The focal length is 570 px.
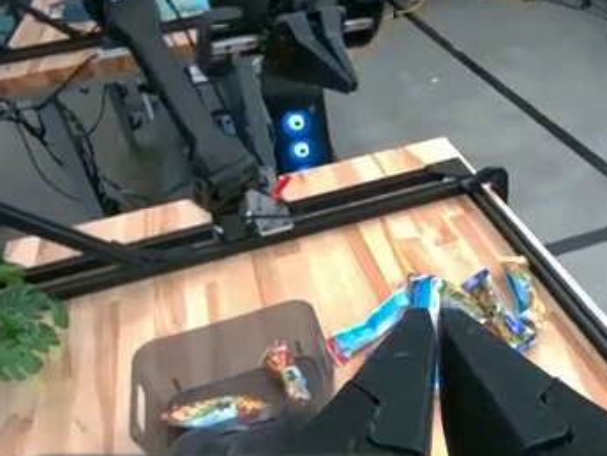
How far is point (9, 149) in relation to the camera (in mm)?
3022

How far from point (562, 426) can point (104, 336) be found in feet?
2.574

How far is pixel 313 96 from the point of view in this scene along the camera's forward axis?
2.217m

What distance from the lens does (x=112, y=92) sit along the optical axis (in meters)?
2.769

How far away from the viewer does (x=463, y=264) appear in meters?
0.770

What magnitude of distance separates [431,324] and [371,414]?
0.109 feet

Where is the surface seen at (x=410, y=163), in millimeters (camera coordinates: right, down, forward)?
(188, -112, 992)

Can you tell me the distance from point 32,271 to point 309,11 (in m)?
0.610

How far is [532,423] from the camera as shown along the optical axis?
61 mm

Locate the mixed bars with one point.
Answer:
(491,301)

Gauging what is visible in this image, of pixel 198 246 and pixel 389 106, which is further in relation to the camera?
pixel 389 106

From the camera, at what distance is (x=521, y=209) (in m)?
2.201

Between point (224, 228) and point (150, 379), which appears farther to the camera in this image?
point (224, 228)

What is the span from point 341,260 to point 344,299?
0.081 metres

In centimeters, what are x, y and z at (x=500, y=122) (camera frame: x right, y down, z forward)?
(99.3, -53.0, 279.7)

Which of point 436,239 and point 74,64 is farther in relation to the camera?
point 74,64

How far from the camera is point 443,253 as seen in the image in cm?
79.4

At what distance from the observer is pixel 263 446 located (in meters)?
0.554
